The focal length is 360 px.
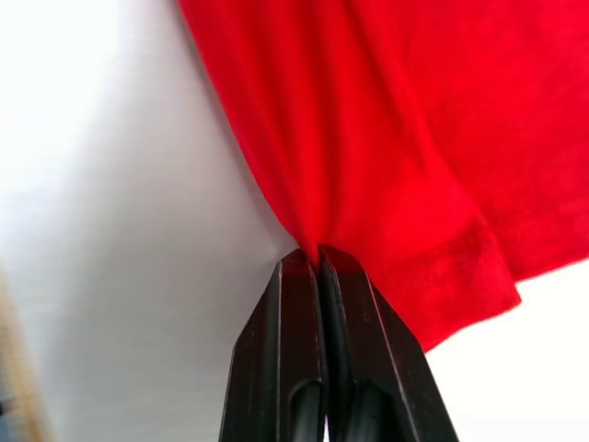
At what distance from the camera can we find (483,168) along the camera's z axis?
11.0 centimetres

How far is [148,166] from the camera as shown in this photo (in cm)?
9.1

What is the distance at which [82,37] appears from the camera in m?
0.09

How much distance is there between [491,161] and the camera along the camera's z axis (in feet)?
0.36

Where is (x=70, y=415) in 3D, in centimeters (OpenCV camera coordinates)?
(-5.1, 4.5, 8.2)

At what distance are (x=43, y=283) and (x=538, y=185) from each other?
0.460 feet

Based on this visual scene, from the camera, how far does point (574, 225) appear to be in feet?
0.36

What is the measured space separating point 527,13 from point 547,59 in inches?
0.60

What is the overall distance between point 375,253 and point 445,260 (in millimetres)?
22

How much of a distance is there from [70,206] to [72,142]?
1.6 cm

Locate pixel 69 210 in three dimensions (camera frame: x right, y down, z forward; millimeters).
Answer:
(-55, -2, 86)

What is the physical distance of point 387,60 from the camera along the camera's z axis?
104mm

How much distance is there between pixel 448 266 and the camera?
103 mm

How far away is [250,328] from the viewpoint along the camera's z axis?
0.07 meters

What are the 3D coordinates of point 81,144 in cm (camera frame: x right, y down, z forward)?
(-5.3, -1.8, 8.8)

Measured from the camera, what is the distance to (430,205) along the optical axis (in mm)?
104

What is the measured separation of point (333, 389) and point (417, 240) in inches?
2.11
